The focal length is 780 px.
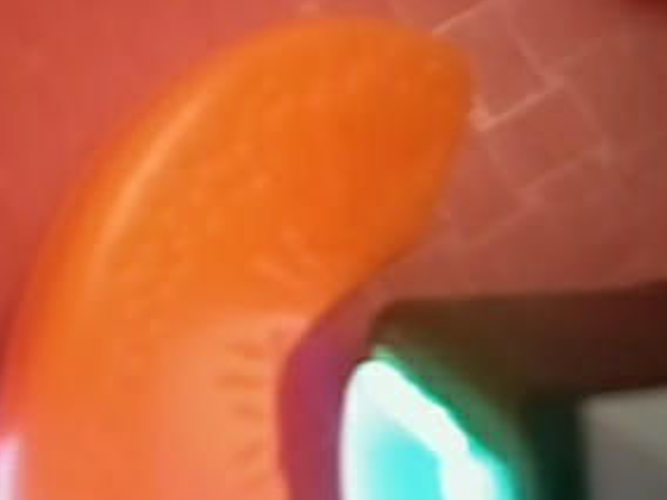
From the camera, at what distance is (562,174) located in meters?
0.086

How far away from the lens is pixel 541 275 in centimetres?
8.5

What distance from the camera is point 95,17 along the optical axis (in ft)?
0.257

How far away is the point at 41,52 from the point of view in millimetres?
77

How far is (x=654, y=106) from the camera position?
0.291 ft

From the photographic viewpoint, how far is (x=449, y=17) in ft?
0.280

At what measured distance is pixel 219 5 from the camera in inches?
3.18

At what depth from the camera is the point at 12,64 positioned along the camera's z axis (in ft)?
0.250

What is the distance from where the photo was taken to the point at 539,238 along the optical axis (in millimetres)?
86
